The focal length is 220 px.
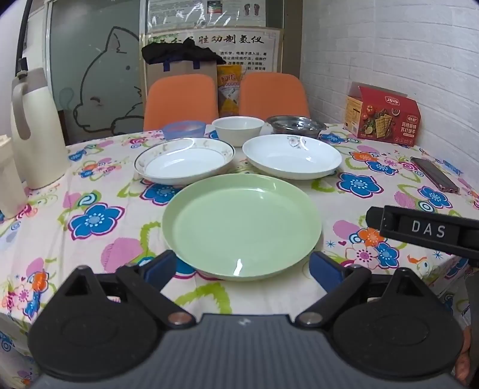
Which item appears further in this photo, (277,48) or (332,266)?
(277,48)

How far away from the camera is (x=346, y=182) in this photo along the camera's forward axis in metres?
0.355

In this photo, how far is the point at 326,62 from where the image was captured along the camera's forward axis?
1016 mm

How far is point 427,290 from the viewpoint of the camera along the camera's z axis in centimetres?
6.1

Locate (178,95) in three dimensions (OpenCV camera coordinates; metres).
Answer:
(-0.321, -0.486, 0.928)

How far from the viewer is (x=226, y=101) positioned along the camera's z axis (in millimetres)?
1299

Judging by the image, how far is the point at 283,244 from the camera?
0.236 meters

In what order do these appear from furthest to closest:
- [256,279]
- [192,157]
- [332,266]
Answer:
[192,157]
[256,279]
[332,266]

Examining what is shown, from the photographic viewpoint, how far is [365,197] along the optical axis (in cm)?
31.7

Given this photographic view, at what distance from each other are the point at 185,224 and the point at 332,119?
109.8cm

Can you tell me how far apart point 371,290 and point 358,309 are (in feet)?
0.110

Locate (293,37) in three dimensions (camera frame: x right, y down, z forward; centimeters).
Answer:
(31.6, -111.9, 122.4)

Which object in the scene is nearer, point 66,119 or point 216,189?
point 216,189

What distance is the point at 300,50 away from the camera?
128.8cm

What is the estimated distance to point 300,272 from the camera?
20.4cm

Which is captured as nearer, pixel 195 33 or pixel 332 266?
pixel 332 266

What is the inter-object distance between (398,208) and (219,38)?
1.531m

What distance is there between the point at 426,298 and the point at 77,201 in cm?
42.1

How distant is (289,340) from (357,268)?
5.9 cm

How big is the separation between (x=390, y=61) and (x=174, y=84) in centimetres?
94.4

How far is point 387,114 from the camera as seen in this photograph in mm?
524

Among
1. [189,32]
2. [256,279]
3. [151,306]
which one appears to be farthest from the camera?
[189,32]

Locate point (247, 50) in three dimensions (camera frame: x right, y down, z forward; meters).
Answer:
(0.001, -0.995, 1.253)
